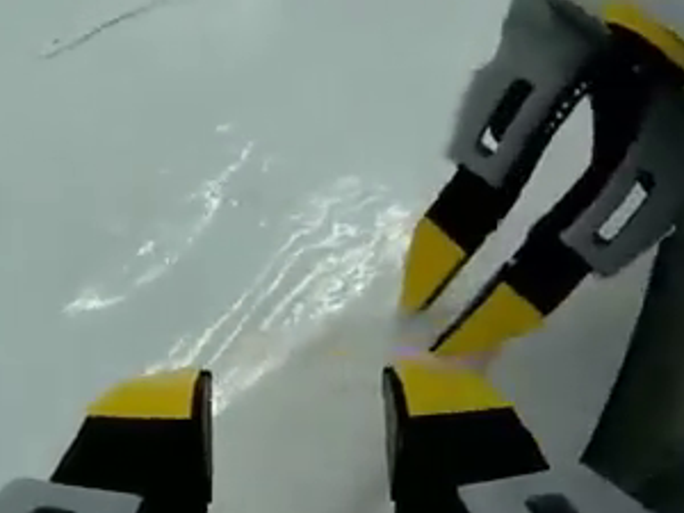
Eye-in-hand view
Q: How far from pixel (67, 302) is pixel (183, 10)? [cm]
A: 39.5 centimeters
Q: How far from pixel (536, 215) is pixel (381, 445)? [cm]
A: 16.0 centimeters
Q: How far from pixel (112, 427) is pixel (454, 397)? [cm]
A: 6.8 centimeters
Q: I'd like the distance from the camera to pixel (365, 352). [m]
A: 0.223 meters
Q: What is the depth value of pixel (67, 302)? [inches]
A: 9.4 inches
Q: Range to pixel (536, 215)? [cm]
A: 27.1 centimeters
